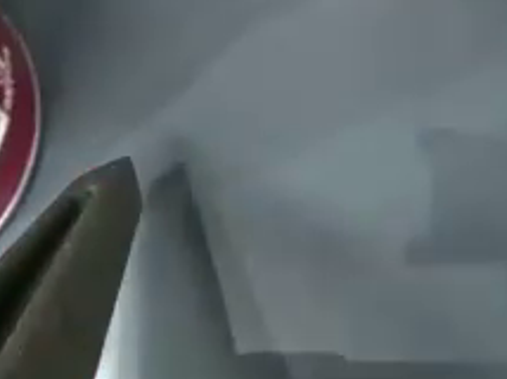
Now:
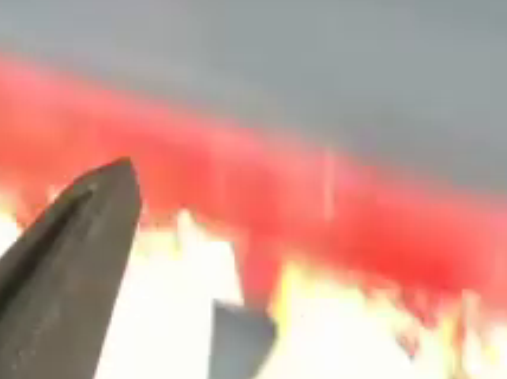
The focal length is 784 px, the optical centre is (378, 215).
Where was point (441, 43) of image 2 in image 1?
out of view
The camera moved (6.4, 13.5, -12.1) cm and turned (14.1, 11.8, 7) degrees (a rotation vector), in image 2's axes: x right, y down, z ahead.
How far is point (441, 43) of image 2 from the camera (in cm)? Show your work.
Same point in image 1: out of view, so can't triangulate
Depth ≈ 26.0 cm
